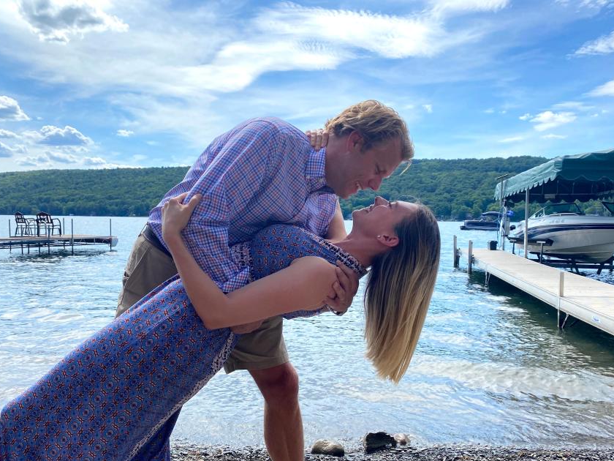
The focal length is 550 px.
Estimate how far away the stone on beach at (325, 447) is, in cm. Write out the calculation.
Opposite edges: (311, 446), (344, 450)
Real span ≈ 26.3 cm
Span in the image = √((344 - 311)² + (450 - 446)²) = 33 px
Depth = focal length · real span / span in the image = 550 · 26.3 / 33 = 438.3 cm
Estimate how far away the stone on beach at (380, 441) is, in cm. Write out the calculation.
Opposite edges: (363, 448), (396, 441)
Real span ≈ 27.8 cm
Span in the image = √((396 - 363)² + (448 - 441)²) = 34 px
Depth = focal length · real span / span in the image = 550 · 27.8 / 34 = 449.7 cm
